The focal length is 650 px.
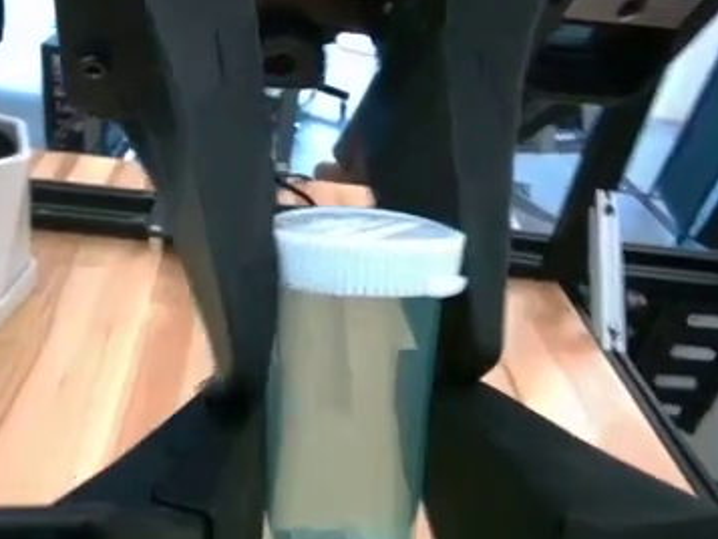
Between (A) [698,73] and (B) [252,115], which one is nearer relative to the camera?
(B) [252,115]

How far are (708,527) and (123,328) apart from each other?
515mm

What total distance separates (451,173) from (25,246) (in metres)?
0.487

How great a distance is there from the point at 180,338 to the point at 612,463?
1.559 feet

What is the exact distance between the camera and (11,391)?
1.409 ft

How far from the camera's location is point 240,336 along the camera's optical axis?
0.083 meters

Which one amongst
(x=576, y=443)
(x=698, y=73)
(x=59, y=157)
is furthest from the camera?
(x=698, y=73)

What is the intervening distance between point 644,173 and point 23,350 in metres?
3.385

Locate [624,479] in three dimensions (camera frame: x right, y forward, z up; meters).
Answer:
(0.025, 0.067, -0.020)

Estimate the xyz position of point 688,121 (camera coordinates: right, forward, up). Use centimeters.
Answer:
(145.7, 310.4, 66.2)

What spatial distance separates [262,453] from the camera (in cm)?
8.7

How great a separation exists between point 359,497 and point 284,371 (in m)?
0.021

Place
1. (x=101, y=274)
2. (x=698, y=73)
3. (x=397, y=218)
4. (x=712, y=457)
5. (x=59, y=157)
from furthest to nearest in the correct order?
(x=698, y=73)
(x=712, y=457)
(x=59, y=157)
(x=101, y=274)
(x=397, y=218)

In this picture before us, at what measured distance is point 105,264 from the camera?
58.1 centimetres

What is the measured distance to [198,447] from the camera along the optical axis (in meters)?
0.069

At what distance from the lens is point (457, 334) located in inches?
3.78

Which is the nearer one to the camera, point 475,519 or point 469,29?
point 475,519

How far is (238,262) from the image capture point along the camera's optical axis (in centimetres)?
8.3

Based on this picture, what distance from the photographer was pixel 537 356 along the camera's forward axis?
1.925ft

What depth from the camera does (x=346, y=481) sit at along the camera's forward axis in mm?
90

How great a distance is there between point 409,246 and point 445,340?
0.021 meters

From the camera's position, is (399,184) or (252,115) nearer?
(252,115)

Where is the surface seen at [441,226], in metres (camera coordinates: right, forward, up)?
(0.011, 0.095, 0.006)
